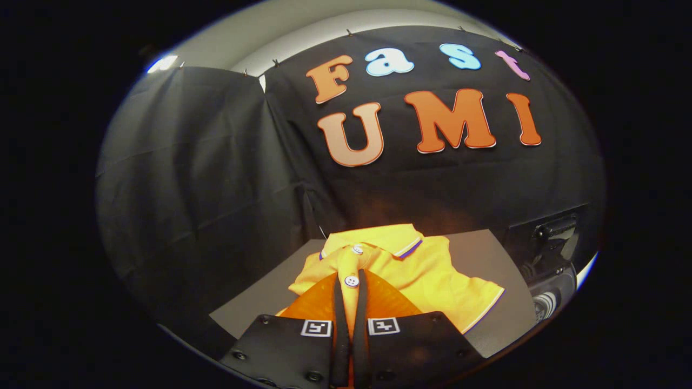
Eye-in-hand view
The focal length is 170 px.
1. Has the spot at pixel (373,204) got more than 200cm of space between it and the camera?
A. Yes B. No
B.
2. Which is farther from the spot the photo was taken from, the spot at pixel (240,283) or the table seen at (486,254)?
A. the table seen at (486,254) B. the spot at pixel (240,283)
B.
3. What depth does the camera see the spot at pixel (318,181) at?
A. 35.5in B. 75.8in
A.
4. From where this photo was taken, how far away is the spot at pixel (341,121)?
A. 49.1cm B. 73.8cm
B.
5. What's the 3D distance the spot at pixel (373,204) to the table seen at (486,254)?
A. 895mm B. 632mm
B.
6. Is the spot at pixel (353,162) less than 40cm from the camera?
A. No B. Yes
A.
